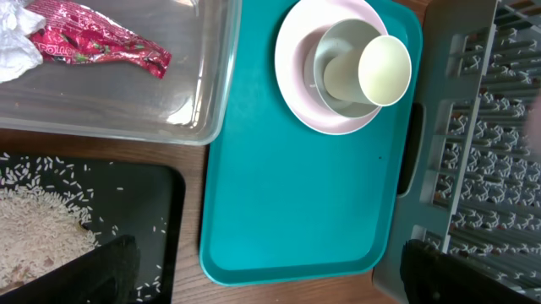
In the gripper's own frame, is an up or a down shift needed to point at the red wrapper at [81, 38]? up
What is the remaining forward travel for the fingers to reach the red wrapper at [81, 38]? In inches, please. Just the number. 7.7
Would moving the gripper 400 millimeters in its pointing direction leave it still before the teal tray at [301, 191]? no
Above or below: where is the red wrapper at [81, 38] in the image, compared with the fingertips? above
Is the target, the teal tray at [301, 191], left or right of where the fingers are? right
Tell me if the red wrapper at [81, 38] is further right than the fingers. no
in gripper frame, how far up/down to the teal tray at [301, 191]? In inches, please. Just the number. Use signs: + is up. -5.9
